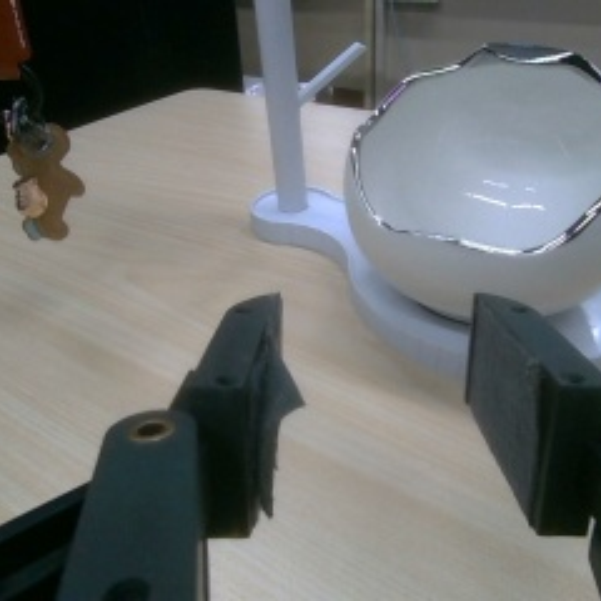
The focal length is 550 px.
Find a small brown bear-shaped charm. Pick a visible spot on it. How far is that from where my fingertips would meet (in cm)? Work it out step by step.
Where the fingertips would meet: pixel (370, 332), depth ≈ 11.2 cm
Small brown bear-shaped charm: pixel (48, 184), depth ≈ 25.8 cm
Ahead = object depth - fingertip depth = 25.8 - 11.2 = 14.6 cm
Right of the fingertips ≈ -14.1 cm
Down from the fingertips ≈ -6.2 cm
Total distance = √(ahead² + right² + down²) = √(14.6² + (-14.1)² + (-6.2)²) = 21.2 cm
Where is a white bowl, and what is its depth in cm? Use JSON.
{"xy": [507, 169], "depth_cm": 28.5}
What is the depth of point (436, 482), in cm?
20.3
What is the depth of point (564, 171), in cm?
27.1
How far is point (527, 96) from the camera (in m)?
0.259
